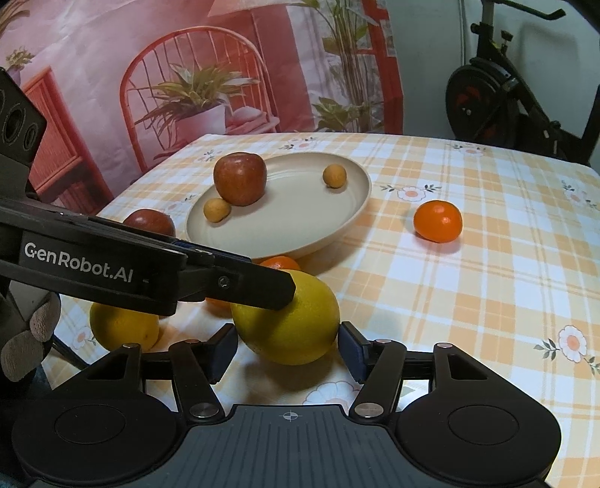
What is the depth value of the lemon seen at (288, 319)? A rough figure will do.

0.13m

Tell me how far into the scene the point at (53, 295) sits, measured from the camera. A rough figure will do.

0.10m

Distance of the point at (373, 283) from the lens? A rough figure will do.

0.20m

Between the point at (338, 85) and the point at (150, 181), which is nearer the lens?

the point at (150, 181)

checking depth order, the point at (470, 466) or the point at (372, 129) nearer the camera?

the point at (470, 466)

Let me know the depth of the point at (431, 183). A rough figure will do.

0.28m

